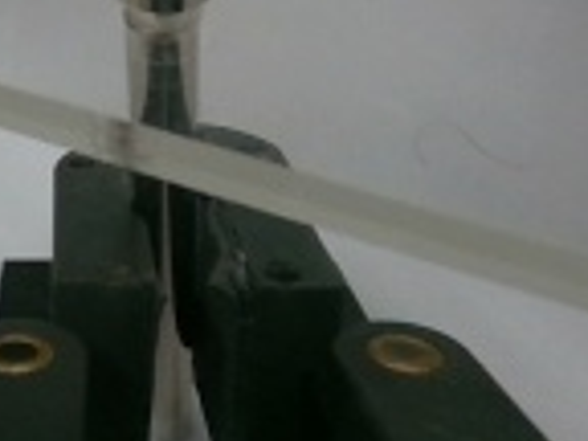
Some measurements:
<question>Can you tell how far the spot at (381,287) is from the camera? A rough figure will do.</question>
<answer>115 millimetres</answer>
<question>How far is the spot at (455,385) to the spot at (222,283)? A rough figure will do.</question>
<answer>20 millimetres</answer>
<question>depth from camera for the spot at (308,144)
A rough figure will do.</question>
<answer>142 millimetres</answer>
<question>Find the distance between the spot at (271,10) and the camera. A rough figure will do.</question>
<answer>157 millimetres</answer>
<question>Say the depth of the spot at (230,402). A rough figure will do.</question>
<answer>76 millimetres</answer>
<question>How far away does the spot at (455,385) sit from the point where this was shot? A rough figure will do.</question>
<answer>71 millimetres</answer>
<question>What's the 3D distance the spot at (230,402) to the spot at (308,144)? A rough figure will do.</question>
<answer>72 millimetres</answer>
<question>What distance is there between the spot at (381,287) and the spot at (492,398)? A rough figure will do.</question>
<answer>46 millimetres</answer>
